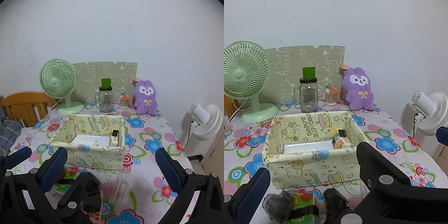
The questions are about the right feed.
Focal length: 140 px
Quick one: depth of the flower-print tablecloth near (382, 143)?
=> That's 413 mm.
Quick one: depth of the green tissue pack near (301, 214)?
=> That's 176 mm.
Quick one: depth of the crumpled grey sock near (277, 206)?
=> That's 173 mm.
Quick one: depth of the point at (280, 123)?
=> That's 338 mm.
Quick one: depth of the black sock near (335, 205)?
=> That's 182 mm.
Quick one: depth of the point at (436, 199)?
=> That's 37 mm.
